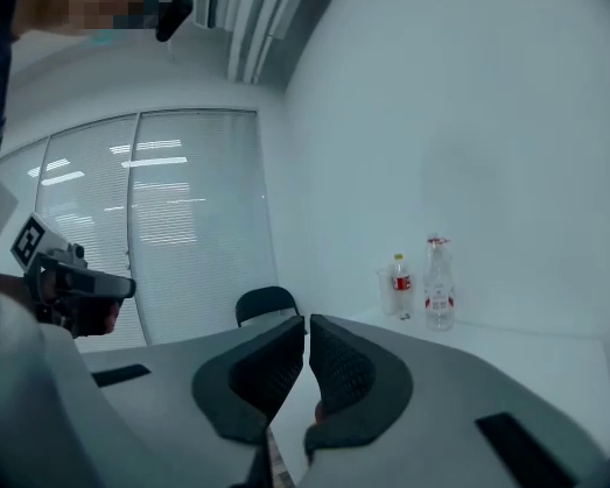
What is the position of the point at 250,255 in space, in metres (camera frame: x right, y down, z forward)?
(-0.441, 0.097, 1.394)

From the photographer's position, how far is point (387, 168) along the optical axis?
0.633 m

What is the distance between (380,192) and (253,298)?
1138 millimetres

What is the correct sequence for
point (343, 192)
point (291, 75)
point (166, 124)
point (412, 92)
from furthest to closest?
point (291, 75)
point (166, 124)
point (343, 192)
point (412, 92)

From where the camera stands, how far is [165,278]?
1141mm

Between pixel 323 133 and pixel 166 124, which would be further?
pixel 166 124

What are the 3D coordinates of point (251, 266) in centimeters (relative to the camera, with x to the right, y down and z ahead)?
(-43.1, 18.1, 139.2)

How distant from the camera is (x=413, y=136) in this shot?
49.8 centimetres

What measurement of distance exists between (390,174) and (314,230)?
740mm

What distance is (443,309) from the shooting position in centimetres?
44.4

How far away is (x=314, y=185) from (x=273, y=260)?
693mm

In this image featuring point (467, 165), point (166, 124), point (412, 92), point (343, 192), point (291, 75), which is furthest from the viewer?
point (291, 75)

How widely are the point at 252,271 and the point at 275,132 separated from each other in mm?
1316

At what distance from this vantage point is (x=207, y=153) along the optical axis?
1.285 m

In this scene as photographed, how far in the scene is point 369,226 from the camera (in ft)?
2.579

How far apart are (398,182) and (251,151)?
131.9 centimetres

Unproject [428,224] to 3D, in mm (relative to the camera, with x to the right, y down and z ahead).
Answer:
(420, -62, 521)

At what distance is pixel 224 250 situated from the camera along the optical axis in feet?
4.341

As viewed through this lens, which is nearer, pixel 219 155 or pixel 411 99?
pixel 411 99

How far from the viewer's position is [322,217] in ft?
3.815

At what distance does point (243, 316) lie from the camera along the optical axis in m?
1.207

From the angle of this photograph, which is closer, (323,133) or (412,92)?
(412,92)

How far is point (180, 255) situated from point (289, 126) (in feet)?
4.910
